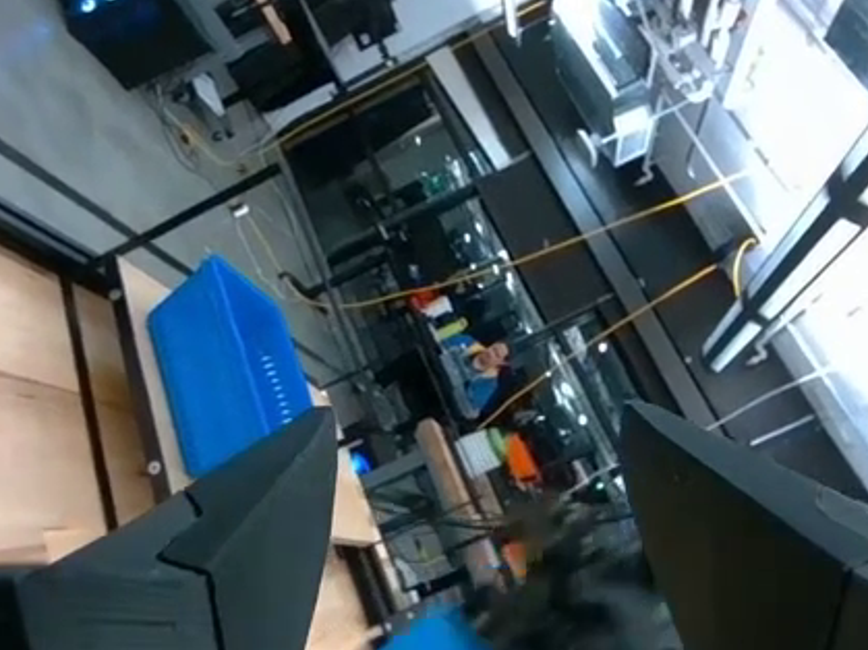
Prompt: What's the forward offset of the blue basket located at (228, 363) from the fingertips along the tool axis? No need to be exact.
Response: Approximately 11 inches

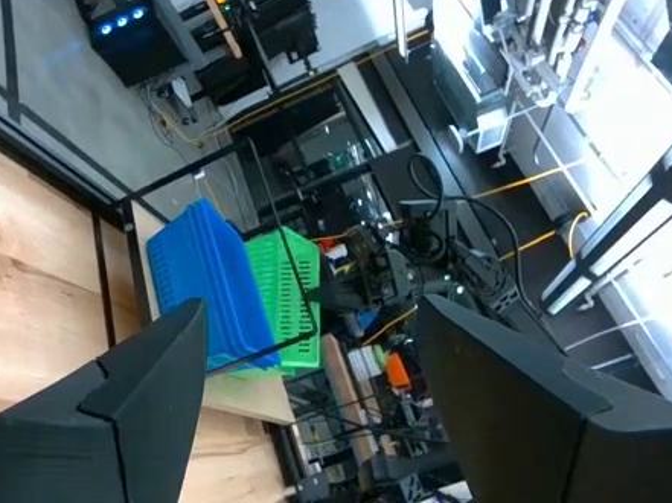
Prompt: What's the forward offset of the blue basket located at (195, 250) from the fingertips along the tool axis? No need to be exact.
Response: Approximately 12 inches

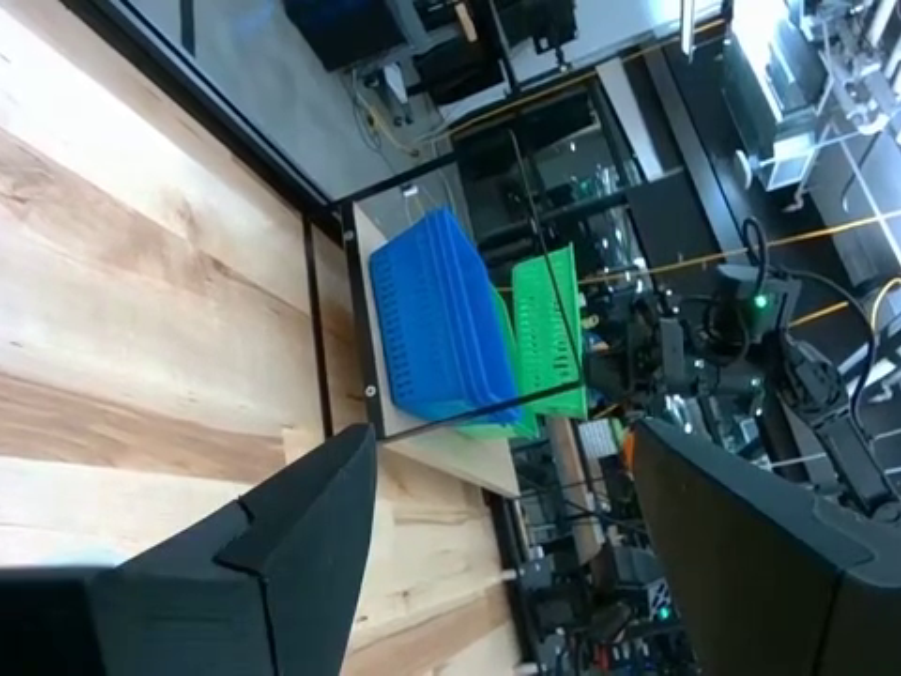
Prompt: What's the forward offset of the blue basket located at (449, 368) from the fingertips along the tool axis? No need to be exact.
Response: Approximately 11 inches

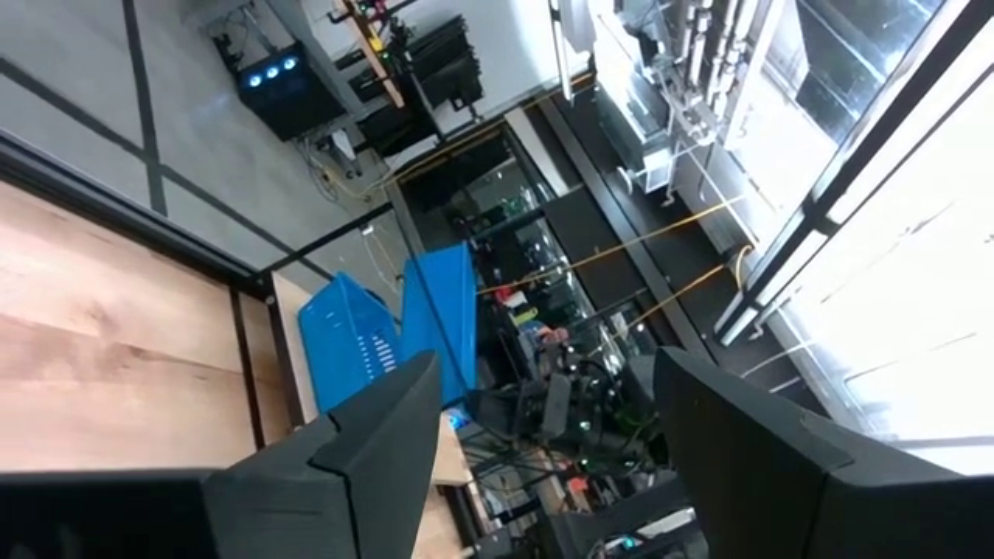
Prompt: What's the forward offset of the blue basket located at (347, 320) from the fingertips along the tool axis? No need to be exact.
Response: Approximately 12 inches

